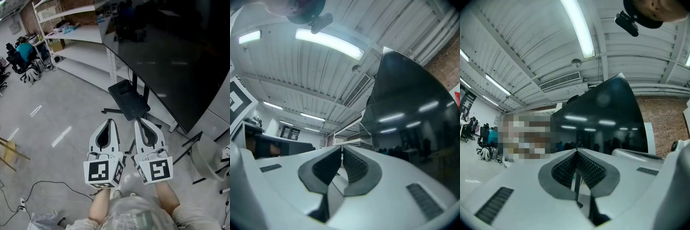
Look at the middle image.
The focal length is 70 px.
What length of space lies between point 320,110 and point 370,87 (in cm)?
245.3

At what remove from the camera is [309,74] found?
1.535 metres

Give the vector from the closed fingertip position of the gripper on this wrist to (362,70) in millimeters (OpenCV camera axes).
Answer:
(443, -1114, 1319)

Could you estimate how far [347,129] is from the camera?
2.044m

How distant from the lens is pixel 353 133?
2381 millimetres

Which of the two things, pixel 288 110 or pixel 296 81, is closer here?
pixel 296 81

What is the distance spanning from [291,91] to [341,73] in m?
1.976

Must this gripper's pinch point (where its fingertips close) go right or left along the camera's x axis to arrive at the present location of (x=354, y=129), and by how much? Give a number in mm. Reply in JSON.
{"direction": "right", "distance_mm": 300}

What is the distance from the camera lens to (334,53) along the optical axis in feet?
3.696

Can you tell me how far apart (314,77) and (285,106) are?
2750 mm

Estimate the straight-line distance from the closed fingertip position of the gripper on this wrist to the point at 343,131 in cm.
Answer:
217.9

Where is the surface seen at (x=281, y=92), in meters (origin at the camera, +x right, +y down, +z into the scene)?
(-2.558, -0.908, 2.060)

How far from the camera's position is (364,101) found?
189.4cm

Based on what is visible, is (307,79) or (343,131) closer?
(307,79)

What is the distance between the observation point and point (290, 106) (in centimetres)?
289.4

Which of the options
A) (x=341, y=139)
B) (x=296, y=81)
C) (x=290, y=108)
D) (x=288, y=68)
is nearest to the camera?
(x=288, y=68)

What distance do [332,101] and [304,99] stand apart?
48.19 inches

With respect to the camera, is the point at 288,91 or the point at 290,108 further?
the point at 290,108

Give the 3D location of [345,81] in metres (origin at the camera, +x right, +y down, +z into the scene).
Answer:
(0.024, -0.914, 1.742)

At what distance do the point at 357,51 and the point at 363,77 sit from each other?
0.625 meters

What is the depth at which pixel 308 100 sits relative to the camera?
2493mm

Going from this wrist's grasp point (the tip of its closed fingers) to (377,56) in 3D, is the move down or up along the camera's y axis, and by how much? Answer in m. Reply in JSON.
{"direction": "up", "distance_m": 1.280}

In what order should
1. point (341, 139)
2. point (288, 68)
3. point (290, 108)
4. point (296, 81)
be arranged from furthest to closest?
1. point (290, 108)
2. point (341, 139)
3. point (296, 81)
4. point (288, 68)

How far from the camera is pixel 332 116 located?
3.588 m

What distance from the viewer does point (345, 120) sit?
3858 millimetres

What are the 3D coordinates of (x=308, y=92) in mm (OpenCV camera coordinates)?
(-1159, -733, 1956)

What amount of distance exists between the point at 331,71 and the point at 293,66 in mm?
1047
